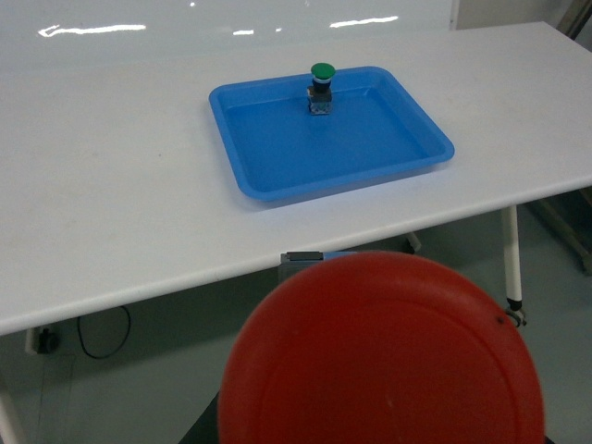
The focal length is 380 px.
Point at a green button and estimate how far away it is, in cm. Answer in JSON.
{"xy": [324, 71], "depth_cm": 56.6}
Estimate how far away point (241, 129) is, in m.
0.59
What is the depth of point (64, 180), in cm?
50.8
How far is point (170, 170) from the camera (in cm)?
52.8
